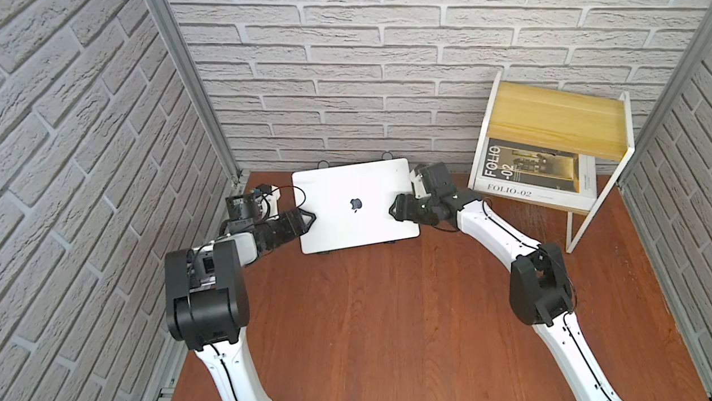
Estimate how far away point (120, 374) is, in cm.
78.7
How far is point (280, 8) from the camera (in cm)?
88.9
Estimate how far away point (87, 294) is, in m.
0.696
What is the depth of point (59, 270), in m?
0.640
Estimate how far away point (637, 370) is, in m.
0.875
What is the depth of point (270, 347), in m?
0.896
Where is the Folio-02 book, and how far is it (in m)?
(508, 169), 0.966 m
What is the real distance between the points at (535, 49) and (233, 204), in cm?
76.4
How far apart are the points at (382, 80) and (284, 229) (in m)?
0.441
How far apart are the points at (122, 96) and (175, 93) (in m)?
0.196
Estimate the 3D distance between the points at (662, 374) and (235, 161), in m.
1.223
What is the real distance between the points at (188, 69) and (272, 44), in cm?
21.4
